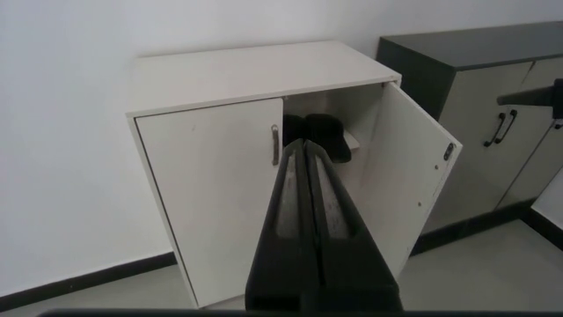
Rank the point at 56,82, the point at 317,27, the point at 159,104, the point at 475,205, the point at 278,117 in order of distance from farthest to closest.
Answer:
the point at 475,205 → the point at 317,27 → the point at 56,82 → the point at 278,117 → the point at 159,104

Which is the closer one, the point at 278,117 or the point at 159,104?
the point at 159,104

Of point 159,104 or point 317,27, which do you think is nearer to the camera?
point 159,104

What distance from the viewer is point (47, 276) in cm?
88.0

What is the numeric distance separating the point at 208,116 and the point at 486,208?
42.80 inches

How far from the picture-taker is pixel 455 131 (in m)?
0.701

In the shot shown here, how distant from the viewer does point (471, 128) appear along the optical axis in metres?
0.727

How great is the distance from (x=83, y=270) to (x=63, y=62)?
0.663 m

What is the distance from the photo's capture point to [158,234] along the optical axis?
3.053 ft

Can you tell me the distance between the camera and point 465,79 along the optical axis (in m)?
0.619

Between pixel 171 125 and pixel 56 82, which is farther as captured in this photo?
pixel 56 82

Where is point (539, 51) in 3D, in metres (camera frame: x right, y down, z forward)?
(0.627, -0.266, 0.701)

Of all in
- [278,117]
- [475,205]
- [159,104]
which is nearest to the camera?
[159,104]

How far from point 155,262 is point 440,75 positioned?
3.305 ft

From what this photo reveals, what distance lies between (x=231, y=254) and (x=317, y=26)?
1.934ft

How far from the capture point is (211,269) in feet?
2.253

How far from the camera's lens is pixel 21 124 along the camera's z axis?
0.624m

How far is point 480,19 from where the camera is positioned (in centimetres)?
86.7

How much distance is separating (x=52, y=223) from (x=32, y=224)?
4.2cm

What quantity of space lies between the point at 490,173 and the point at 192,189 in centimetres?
91.5

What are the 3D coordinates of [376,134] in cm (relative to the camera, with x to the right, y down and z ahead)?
(21.9, -6.2, 66.1)

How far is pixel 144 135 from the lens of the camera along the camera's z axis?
0.429 meters

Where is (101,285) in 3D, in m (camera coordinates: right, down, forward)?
(-0.597, 0.413, 0.959)
